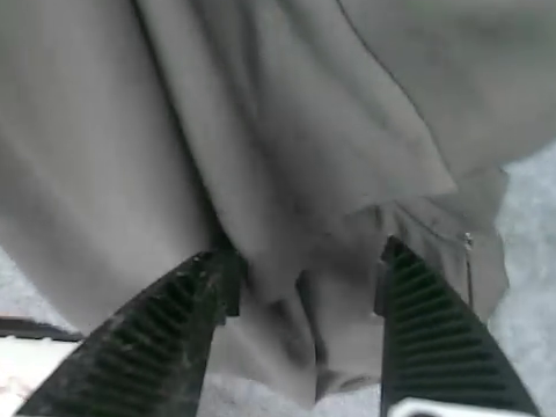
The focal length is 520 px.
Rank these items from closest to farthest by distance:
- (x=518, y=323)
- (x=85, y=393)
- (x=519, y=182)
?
1. (x=85, y=393)
2. (x=519, y=182)
3. (x=518, y=323)

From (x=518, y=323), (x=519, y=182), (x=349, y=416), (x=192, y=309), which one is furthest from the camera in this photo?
(x=349, y=416)

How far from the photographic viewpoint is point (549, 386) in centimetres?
20.5

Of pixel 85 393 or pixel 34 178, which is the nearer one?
pixel 85 393

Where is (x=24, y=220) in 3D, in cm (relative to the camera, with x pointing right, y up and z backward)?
(-8.0, -0.4, -16.7)

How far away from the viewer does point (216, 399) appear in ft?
0.75

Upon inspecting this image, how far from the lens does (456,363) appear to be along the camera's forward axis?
92 mm

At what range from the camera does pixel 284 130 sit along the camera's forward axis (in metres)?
0.14

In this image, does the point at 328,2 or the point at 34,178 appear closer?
the point at 328,2

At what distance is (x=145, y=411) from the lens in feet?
0.28

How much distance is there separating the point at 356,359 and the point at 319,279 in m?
0.03

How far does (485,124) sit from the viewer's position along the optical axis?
0.444 feet

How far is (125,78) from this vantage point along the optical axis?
0.13 m

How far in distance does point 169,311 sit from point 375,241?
0.238 feet

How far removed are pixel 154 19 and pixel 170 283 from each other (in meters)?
0.06

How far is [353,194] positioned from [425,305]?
48 mm

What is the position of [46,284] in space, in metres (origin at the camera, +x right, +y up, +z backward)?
(-0.079, -0.026, -0.179)

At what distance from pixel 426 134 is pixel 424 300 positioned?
0.158 ft

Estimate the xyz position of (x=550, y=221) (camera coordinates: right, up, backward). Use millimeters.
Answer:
(83, -4, -162)

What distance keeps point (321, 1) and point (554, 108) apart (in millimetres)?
67

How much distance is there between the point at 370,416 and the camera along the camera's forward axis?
226 millimetres

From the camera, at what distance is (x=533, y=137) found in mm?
142

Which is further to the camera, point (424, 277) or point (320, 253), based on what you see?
point (320, 253)
